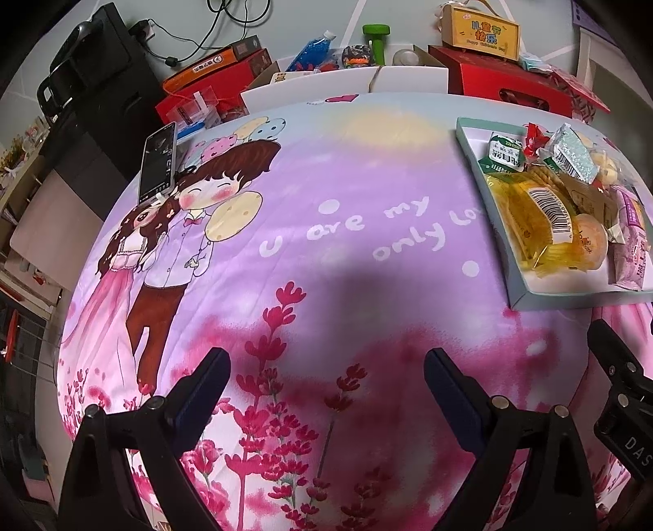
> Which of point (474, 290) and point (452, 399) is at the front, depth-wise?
Point (452, 399)
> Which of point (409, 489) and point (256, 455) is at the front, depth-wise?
Point (409, 489)
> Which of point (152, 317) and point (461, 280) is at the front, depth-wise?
Point (461, 280)
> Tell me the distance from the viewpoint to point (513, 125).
20.2 cm
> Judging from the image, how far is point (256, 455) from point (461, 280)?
18.9 cm
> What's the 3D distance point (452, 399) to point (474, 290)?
10.6 cm
